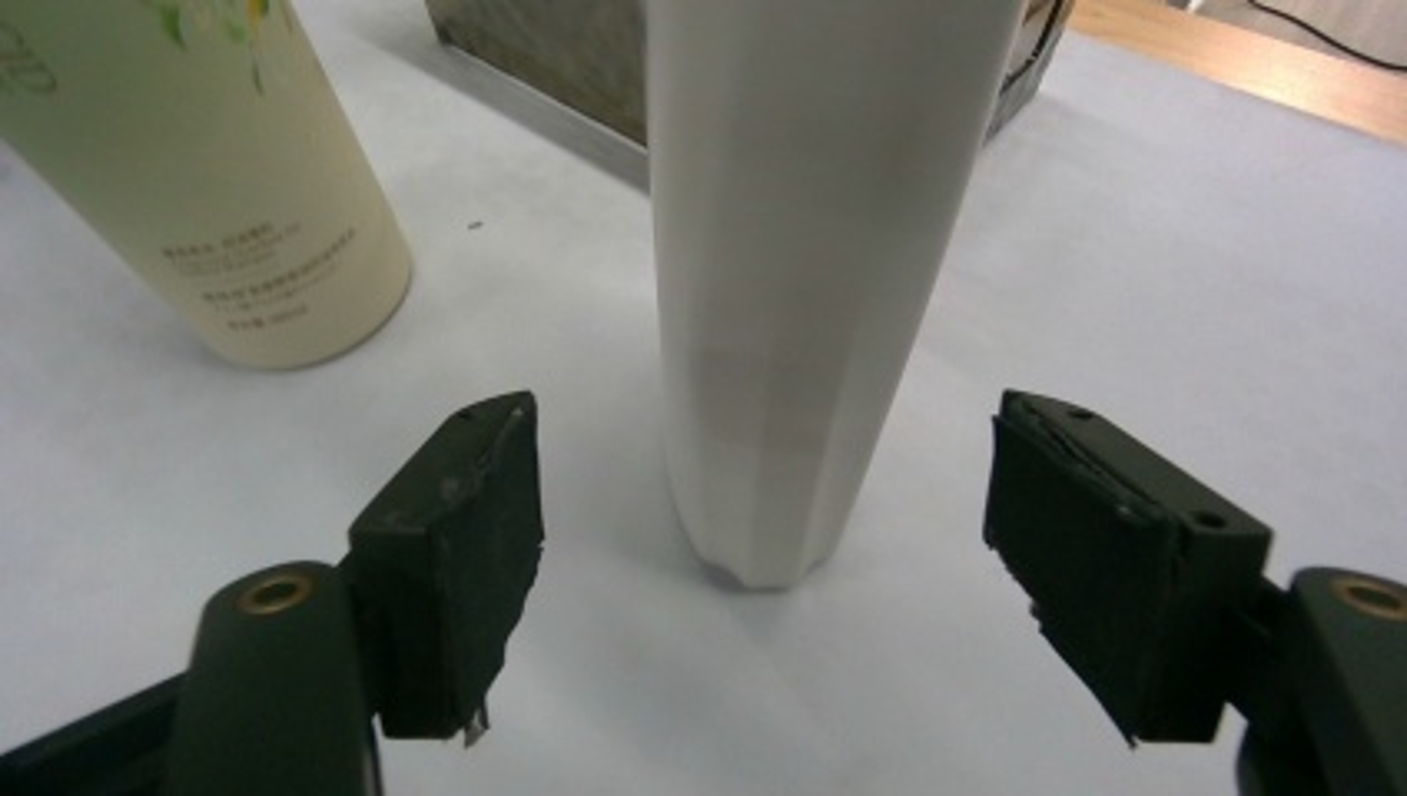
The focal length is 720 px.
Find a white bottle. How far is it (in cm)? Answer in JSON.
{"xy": [174, 117], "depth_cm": 17.2}
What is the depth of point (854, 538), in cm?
21.4
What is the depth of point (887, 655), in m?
0.197
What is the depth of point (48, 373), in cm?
25.3
